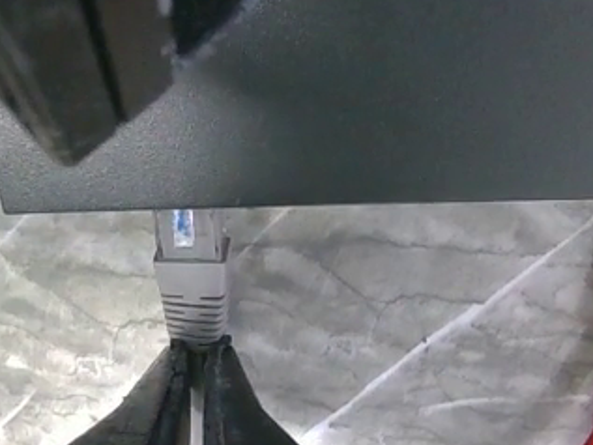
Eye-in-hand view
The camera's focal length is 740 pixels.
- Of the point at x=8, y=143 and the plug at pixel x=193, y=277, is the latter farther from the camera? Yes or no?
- Yes.
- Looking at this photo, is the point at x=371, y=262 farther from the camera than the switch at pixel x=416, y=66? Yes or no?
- Yes.
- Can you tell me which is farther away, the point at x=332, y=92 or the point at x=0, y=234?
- The point at x=0, y=234.
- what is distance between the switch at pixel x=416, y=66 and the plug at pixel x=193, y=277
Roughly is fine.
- 2 inches.
